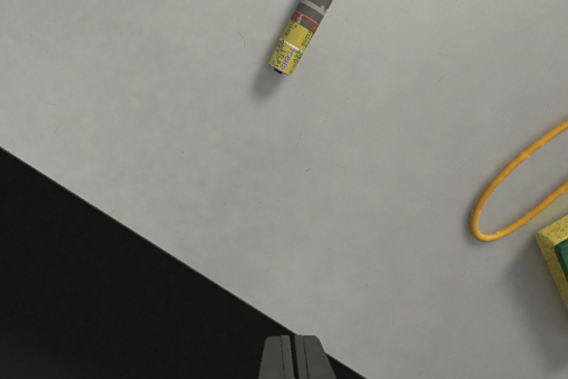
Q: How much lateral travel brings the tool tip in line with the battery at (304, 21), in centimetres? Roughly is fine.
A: right: 2 centimetres
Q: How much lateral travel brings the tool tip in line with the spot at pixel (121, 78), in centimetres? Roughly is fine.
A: left: 7 centimetres
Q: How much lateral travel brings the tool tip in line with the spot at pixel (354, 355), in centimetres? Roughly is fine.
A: right: 7 centimetres
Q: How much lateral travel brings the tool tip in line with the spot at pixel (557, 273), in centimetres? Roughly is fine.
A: right: 20 centimetres
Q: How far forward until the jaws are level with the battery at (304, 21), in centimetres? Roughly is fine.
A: approx. 18 centimetres
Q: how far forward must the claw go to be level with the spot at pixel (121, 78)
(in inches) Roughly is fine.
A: approx. 7 inches
